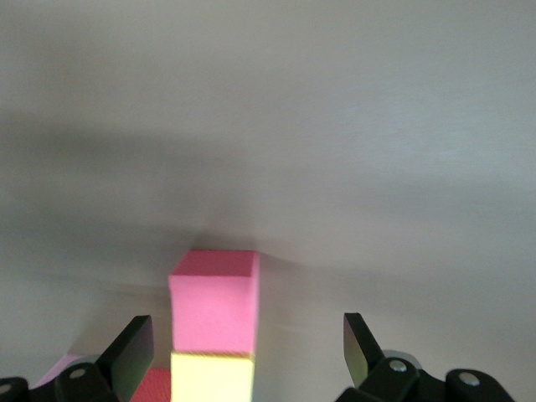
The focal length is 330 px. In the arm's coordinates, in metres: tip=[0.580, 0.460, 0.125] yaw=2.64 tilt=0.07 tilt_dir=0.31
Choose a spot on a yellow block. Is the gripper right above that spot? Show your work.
Yellow block: at (211, 378)
Going straight down, the gripper lands at: (262, 247)
Offset right in the picture ≈ -0.035 m
Offset up in the picture ≈ -0.081 m
Picture right, in the arm's axes = (cos(yaw), sin(yaw)) = (cos(2.64), sin(2.64)) = (-0.877, 0.481)
Picture up, in the arm's axes = (-sin(yaw), cos(yaw)) = (-0.481, -0.877)
Move = offset right × picture right + offset up × picture up = -0.035 × (-0.877, 0.481) + (-0.081) × (-0.481, -0.877) = (0.070, 0.054) m
Goal = tip + move = (0.580, 0.460) + (0.070, 0.054) = (0.650, 0.514) m
Distance to move = √(0.070² + 0.054²) = 0.088 m
Lined up (within 0.02 m)? 0.088 ≥ 0.02, so no
